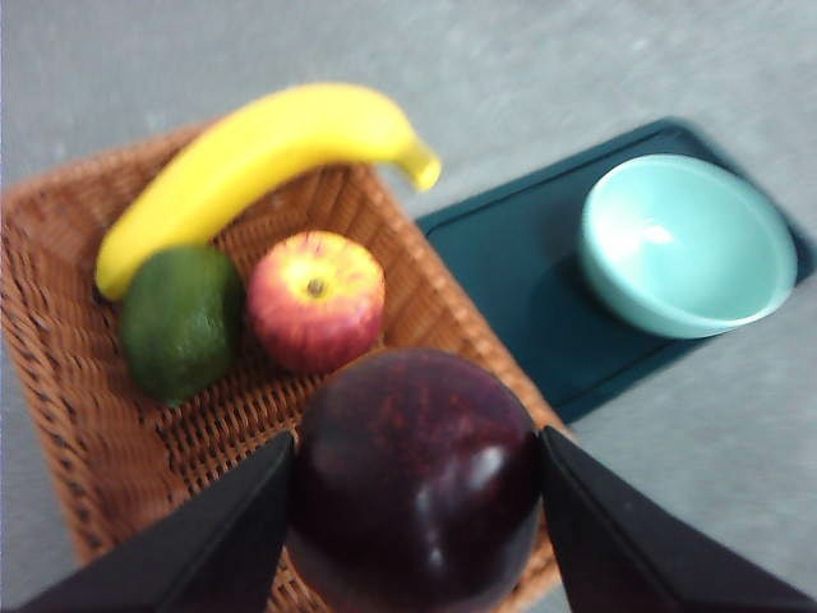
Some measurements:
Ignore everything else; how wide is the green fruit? 0.06 m
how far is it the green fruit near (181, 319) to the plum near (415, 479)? 0.21 m
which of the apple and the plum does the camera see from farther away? the apple
